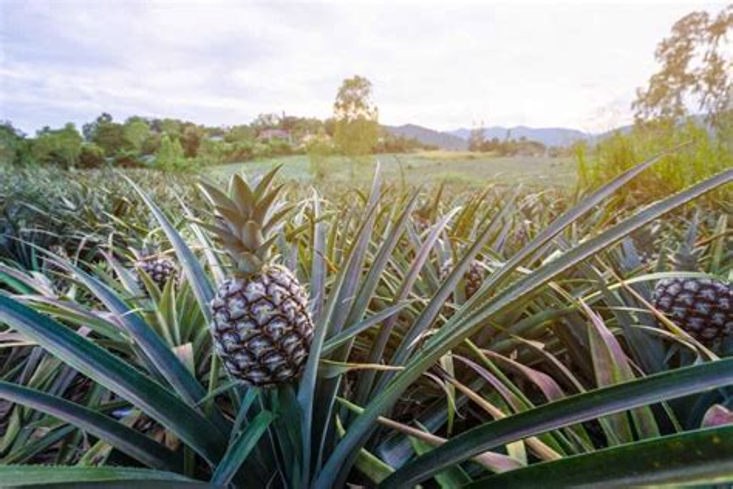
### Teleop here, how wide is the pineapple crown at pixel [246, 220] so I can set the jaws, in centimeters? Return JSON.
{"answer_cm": 10.6}

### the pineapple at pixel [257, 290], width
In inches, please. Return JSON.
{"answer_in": 4.5}

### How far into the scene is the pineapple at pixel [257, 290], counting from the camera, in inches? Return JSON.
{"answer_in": 25.5}

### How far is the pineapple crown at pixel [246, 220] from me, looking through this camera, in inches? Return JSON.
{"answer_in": 26.2}

